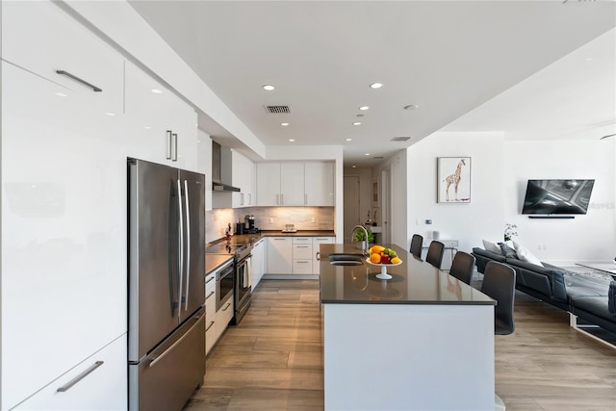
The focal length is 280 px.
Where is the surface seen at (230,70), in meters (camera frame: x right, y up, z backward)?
(-0.63, 1.10, -2.28)

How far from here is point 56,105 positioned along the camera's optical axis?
1.06 meters

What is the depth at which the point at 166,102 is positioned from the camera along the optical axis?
186cm

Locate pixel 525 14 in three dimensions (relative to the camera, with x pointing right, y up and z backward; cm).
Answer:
(125, 110, -162)

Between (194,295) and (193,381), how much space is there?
0.65m

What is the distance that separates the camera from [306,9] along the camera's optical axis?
5.16ft

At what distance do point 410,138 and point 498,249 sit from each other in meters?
2.41

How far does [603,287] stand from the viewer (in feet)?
11.7

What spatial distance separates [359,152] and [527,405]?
4.89 m

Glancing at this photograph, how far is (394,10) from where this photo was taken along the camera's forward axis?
5.18ft

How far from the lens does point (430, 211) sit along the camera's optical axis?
18.7ft

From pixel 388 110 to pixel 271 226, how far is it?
12.4ft

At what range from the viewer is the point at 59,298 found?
1.07 m

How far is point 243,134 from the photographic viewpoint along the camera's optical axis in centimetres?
382

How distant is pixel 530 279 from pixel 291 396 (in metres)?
3.36

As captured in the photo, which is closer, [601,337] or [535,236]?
[601,337]

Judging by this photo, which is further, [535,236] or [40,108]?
[535,236]

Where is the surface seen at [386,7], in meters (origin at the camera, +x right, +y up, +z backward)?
(0.44, 1.10, -1.56)

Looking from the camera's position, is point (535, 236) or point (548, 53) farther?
point (535, 236)

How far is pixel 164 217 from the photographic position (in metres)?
1.67

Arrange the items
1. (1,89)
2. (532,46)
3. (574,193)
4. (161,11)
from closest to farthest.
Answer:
(1,89) < (161,11) < (532,46) < (574,193)

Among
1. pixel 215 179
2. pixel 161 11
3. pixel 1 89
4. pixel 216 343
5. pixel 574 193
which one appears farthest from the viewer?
pixel 574 193

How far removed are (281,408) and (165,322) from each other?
1.09 m
